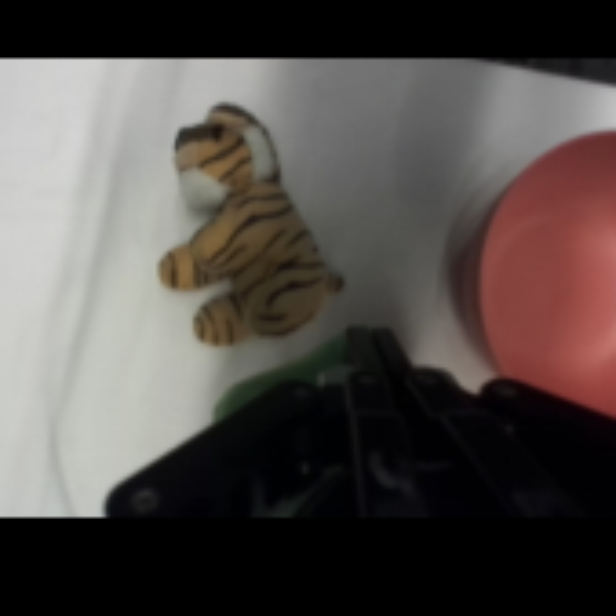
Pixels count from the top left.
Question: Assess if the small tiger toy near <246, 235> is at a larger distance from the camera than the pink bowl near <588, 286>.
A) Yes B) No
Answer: B

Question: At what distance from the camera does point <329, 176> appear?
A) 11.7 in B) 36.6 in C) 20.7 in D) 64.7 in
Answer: A

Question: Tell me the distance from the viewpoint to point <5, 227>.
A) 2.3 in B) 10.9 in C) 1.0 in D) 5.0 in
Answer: B

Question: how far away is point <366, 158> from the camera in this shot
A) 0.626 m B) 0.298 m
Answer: B

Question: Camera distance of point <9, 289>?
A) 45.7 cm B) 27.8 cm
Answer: B

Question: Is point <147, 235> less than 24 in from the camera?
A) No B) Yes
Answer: B

